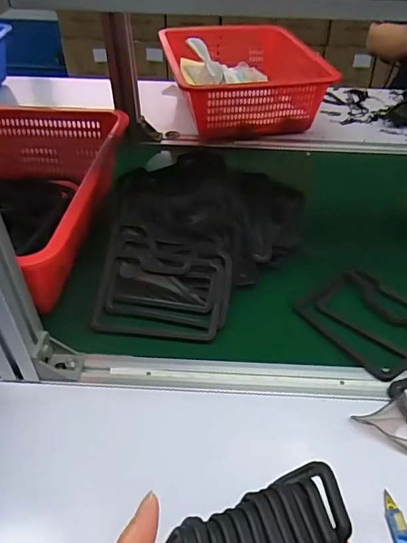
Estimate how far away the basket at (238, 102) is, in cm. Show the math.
Edges: (175, 80), (340, 73)
Actual size ~ 35.1 cm
Size in the image = sqrt((340 - 175)**2 + (80 - 73)**2) = 165 px
Focal length ~ 460 px
Distance from the camera = focal length * actual size / size in the image = 460 * 35.1 / 165 = 97.9 cm
